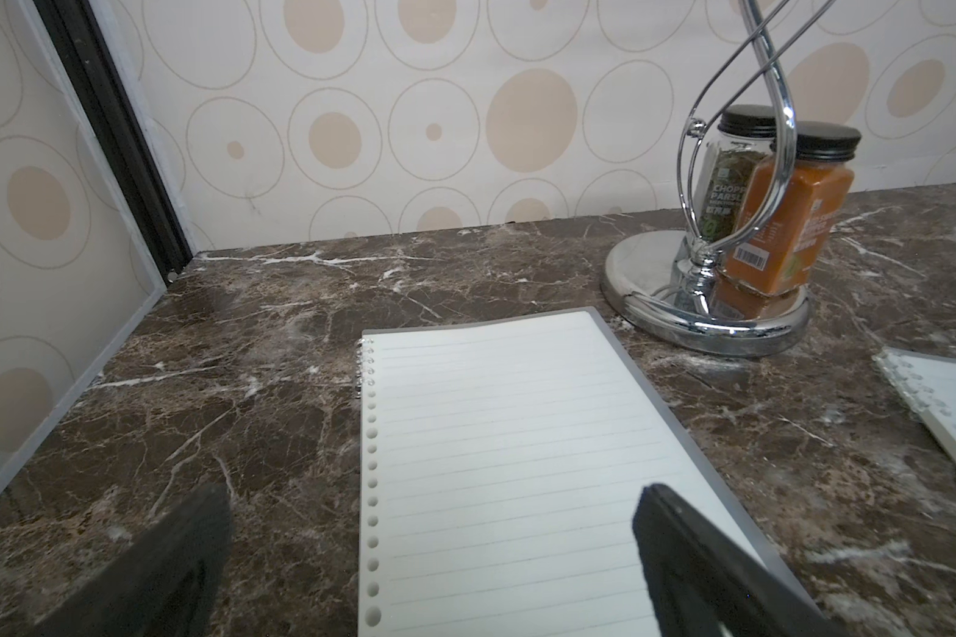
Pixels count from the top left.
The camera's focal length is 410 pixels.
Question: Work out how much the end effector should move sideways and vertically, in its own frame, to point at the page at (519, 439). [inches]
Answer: Shift 2.0 inches right and 4.0 inches down.

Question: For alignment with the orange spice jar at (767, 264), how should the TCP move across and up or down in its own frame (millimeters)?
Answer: Move 239 millimeters right and 37 millimeters down.

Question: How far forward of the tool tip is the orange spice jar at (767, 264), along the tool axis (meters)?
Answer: Around 0.200 meters to go.

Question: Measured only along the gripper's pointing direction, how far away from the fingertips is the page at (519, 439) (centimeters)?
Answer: Around 11.1 centimeters to go.

